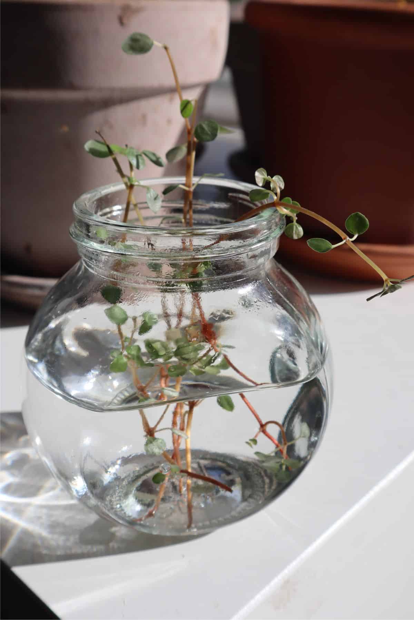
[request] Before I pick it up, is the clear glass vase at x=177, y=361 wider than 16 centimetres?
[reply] no
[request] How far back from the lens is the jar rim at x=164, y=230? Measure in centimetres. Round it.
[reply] 26 centimetres
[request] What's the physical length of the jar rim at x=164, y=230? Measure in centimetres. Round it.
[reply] 6 centimetres
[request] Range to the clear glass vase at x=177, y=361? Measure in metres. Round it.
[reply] 0.28 metres
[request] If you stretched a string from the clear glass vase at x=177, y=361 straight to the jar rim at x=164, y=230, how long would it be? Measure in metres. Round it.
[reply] 0.04 metres
